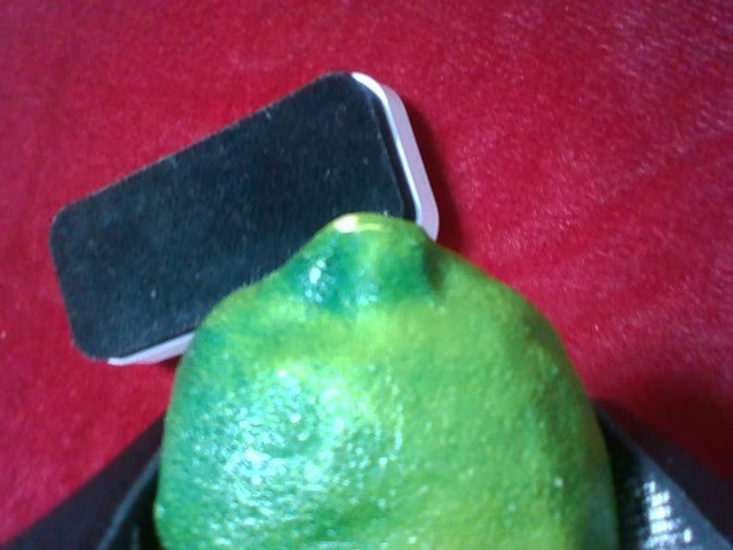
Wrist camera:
What's the camera depth reading for pixel <708, 71>? No need to be exact. Answer in a sentence.
That's 186 mm.

Distance of pixel <523, 212> from the lens? No need to be exact. Tell me briefly.
Maybe 204 mm.

What distance separates the fruit at <378, 401> from the camera? No need to be exact. Tell me briefly.
Depth: 78 mm.

Is pixel <225, 378> or is pixel <7, 449> the farther one from the camera? Answer in a sentence.
My answer is pixel <7, 449>.

Distance of pixel <644, 307> from the lens? No need to be exact. Answer in a sentence.
That's 192 mm.

